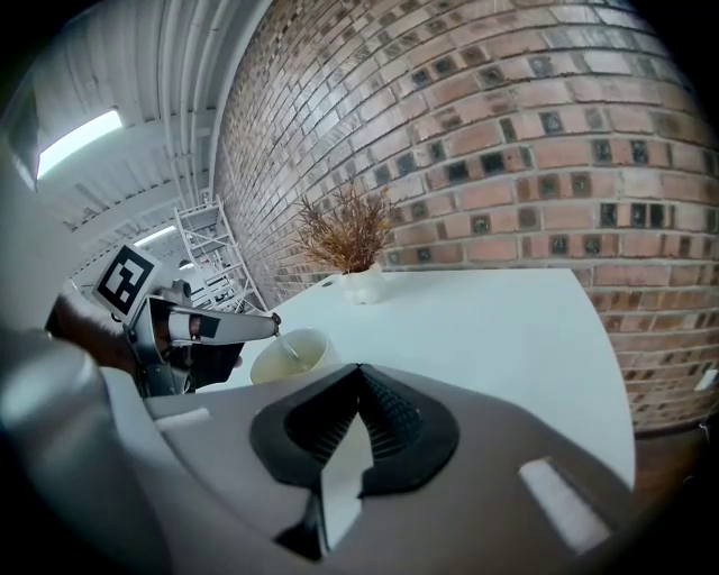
depth of pixel (284, 131) (centimetres): 55.2
pixel (240, 190) distance to camera (centimetres): 114.7
distance from camera to pixel (224, 247) (centimetres): 251.3
pixel (331, 291) camera distance (centimetres): 57.5
